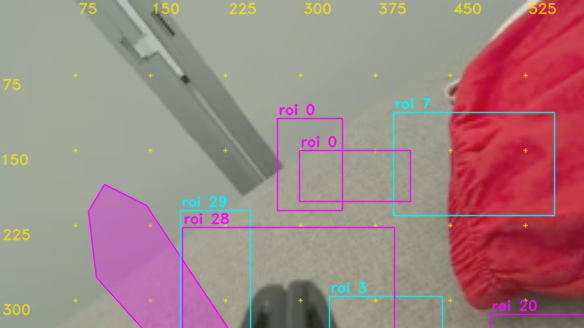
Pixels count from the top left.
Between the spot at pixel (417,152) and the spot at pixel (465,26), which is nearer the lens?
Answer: the spot at pixel (417,152)
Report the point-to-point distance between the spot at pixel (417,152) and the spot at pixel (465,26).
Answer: about 0.441 meters
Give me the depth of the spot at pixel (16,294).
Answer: about 0.823 meters
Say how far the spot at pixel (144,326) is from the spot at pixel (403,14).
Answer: about 0.524 meters
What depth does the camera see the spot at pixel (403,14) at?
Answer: about 0.739 meters
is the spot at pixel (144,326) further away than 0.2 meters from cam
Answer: yes
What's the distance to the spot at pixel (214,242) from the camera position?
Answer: about 0.434 meters
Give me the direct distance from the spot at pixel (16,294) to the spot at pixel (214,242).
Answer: about 0.552 meters
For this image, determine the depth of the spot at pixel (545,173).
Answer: about 0.197 meters
